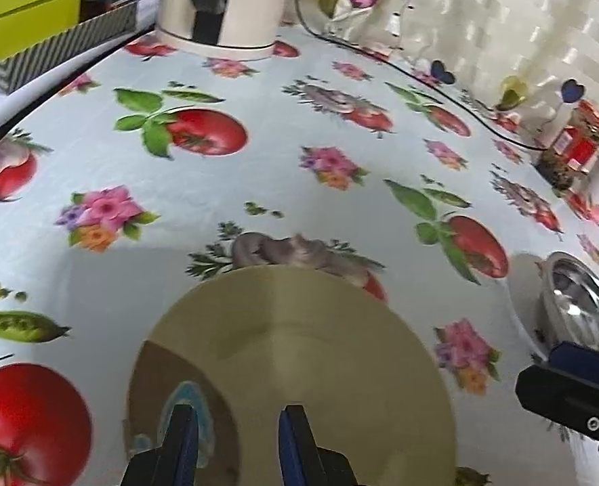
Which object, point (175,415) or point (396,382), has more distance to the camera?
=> point (396,382)
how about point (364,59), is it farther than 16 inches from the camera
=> yes
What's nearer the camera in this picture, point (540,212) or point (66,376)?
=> point (66,376)
